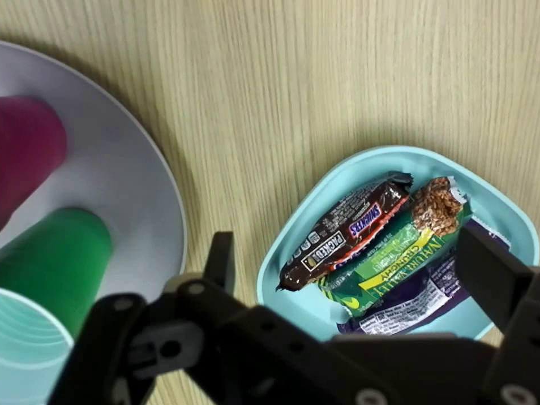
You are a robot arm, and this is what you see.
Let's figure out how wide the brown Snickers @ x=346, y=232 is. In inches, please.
1.5 in
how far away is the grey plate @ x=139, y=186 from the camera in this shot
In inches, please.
12.0 in
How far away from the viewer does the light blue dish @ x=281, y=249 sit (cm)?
32.3 cm
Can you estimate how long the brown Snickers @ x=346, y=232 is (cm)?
12.5 cm
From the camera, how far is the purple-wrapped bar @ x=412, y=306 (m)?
0.319 m
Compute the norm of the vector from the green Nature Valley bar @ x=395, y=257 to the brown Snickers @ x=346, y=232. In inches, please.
1.6 in
